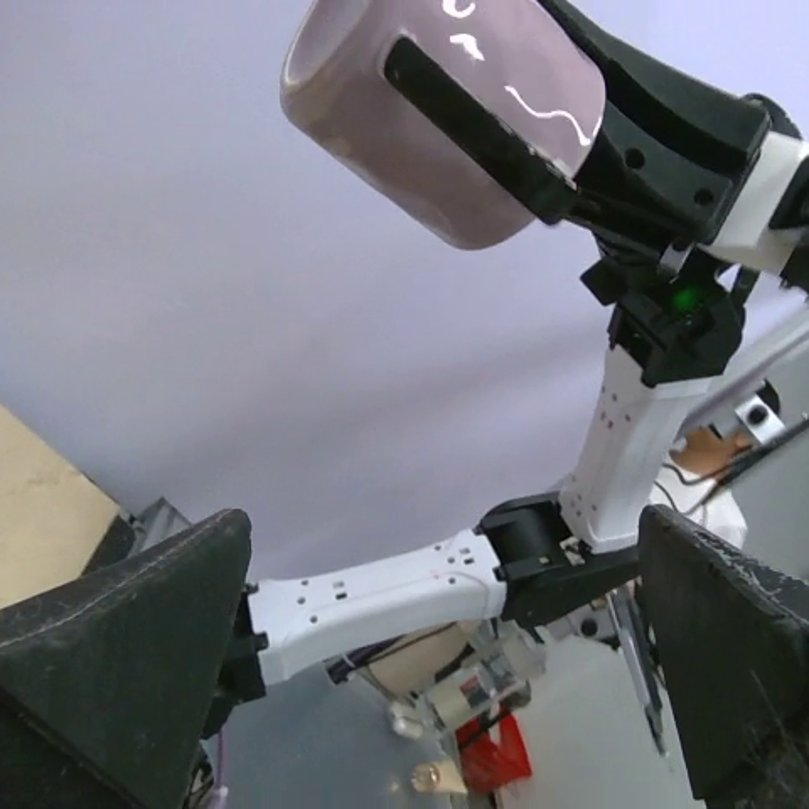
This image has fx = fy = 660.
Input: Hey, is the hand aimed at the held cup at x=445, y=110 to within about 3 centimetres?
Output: no
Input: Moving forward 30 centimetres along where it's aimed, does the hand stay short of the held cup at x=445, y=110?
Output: no
